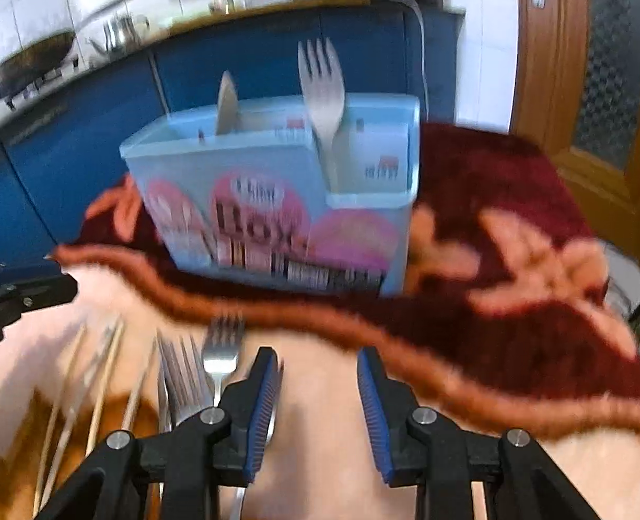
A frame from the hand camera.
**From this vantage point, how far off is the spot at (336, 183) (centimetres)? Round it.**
Roughly 21 cm

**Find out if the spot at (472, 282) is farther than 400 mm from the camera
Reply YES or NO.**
NO

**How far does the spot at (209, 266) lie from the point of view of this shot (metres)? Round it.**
Roughly 0.23 m

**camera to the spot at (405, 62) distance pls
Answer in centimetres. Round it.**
Roughly 99 cm

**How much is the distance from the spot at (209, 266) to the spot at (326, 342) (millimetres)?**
Roughly 107 mm

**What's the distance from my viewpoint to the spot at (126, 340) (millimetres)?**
Roughly 191 mm

